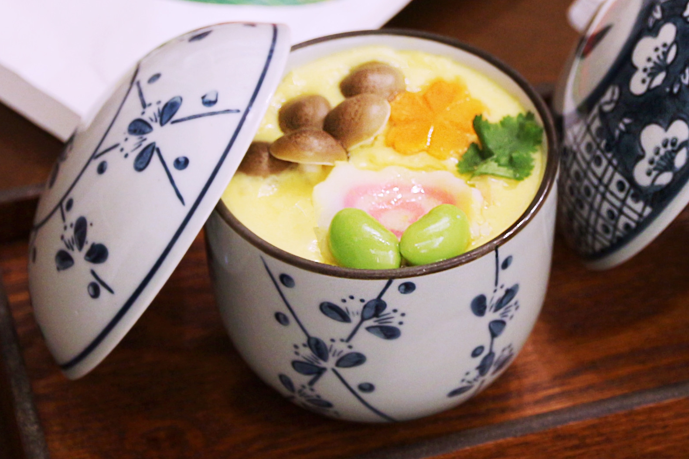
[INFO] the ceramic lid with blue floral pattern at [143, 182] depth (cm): 44.2
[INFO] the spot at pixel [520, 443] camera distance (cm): 47.6
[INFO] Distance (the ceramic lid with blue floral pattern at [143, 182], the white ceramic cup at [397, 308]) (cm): 6.2
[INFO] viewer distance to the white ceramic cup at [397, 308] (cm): 44.3
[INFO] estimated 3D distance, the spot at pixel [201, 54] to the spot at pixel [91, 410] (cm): 9.6
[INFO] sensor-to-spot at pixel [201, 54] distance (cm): 45.8
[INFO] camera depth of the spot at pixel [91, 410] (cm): 48.8
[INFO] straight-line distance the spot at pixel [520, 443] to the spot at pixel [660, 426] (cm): 3.5
